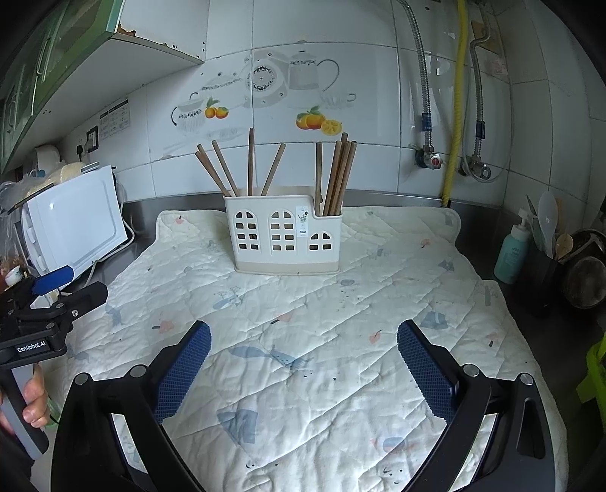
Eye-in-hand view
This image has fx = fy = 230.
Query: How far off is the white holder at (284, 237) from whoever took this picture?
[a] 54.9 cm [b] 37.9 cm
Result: b
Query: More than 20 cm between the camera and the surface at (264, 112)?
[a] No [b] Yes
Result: b
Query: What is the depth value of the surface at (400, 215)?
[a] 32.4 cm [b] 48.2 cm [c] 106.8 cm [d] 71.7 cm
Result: b
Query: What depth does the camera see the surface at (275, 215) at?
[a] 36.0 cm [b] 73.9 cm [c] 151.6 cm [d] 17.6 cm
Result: a
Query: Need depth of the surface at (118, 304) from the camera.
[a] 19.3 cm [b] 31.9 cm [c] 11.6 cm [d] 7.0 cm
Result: b
